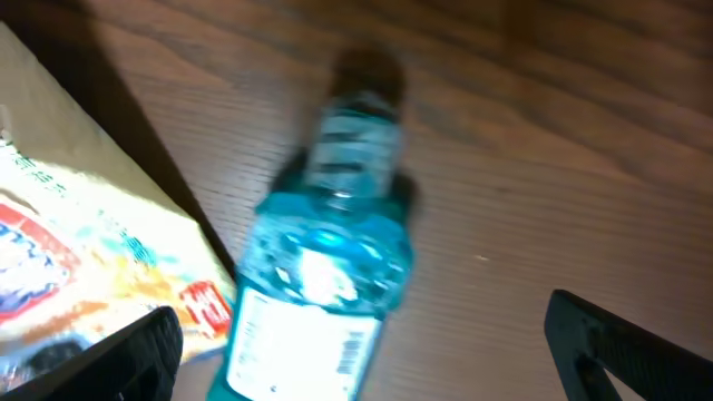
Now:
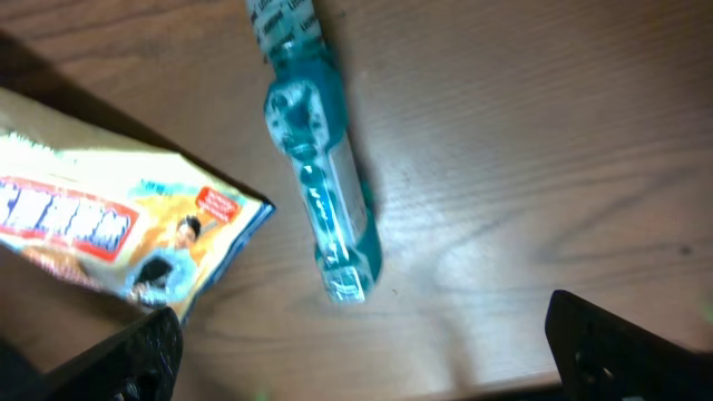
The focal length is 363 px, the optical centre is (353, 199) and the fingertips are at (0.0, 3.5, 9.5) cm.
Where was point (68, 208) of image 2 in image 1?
out of view
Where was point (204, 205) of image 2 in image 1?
[190, 301]
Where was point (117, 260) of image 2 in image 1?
[7, 325]
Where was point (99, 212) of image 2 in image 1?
[26, 250]
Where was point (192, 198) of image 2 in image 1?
[178, 286]
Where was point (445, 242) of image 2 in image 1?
out of view
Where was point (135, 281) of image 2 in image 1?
[20, 364]
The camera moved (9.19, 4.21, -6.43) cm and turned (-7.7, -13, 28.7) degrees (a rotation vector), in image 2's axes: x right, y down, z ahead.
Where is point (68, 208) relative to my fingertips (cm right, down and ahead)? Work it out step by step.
In image 1: out of view, so can't triangulate
Depth by eye ≈ 22.3 cm
Right of the camera ≈ -17.7 cm
Down from the camera ≈ 0.6 cm
Offset = (right, down, depth) - fingertips = (-17.7, 0.6, 22.3) - (0.0, 3.5, 9.5) = (-17.7, -2.9, 12.8) cm
If I closed now, would that point be between the fingertips? no
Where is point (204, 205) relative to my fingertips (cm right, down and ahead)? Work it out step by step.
In image 1: (190, 301)
Lens distortion: small
Corrected for the turn = (190, 301) rotated by (7.7, 13, -28.7) degrees = (332, 288)
Shift in x = 332 - 204 = 128 px
Pixels from centre = 332 - 353 = -21 px
Depth = (focal length × move right - pixels from centre × move ahead) / shift = (363 × 9.19 - (-21) × (-6.43)) / 128 = (3335.97 - 135.03) / 128 = 3200.94 / 128 = 25.0 cm
Right of the camera = (x - centre x) × depth / focal length = (204 - 353) × 25.0 / 363 = -10.3 cm
Down from the camera = (y - centre y) × depth / focal length = (205 - 199) × 25.0 / 363 = 0.4 cm
Offset = (right, down, depth) - fingertips = (-10.3, 0.4, 25.0) - (0.0, 3.5, 9.5) = (-10.3, -3.1, 15.5) cm
If I closed now, would that point be between the fingertips? no
